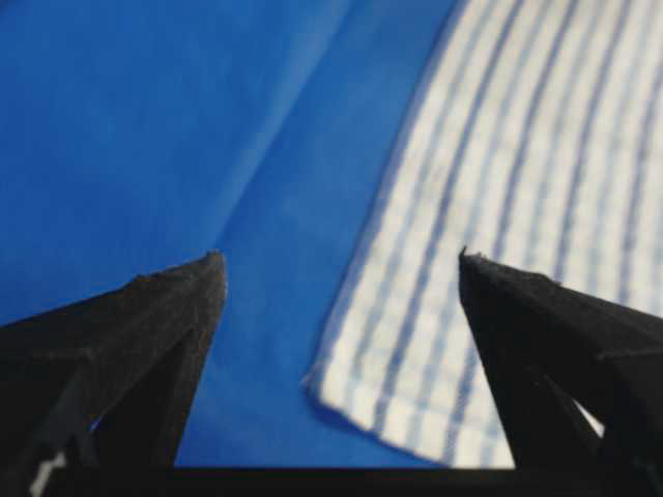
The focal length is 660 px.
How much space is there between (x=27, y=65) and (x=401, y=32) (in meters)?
0.19

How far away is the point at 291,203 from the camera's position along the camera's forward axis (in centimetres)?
29.1

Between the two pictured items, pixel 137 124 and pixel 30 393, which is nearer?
pixel 30 393

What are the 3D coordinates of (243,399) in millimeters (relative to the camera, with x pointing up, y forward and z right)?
(-59, 250, -29)

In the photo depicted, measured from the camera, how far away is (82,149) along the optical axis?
303 millimetres

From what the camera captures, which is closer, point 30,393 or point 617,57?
point 30,393

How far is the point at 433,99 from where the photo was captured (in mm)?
321

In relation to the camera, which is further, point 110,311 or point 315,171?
point 315,171

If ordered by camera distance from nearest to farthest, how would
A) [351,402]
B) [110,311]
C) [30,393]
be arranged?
[30,393], [110,311], [351,402]

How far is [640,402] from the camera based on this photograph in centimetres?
7.7

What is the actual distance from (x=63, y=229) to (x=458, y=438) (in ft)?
0.60

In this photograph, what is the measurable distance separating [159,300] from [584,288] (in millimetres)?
215

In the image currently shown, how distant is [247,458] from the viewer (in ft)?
0.79

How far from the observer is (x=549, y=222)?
0.29 m

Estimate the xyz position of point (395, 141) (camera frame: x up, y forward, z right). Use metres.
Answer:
(0.048, 0.308, 0.035)

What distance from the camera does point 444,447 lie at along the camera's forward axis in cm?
24.3

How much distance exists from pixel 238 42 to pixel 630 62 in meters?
0.20

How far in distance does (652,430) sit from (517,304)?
0.05 m

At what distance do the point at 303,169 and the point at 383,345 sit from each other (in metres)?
0.09

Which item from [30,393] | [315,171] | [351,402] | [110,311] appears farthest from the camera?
[315,171]

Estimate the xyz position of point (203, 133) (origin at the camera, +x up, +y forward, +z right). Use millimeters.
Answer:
(52, 309, -54)

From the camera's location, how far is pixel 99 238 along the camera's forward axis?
28.2 cm

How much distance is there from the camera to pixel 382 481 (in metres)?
0.07
